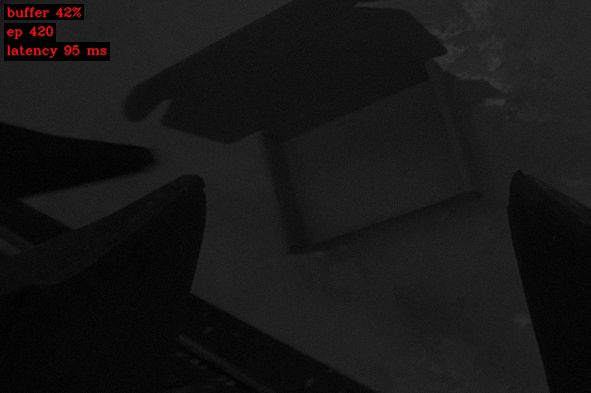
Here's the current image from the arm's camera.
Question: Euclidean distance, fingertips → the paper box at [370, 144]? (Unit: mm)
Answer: about 205 millimeters

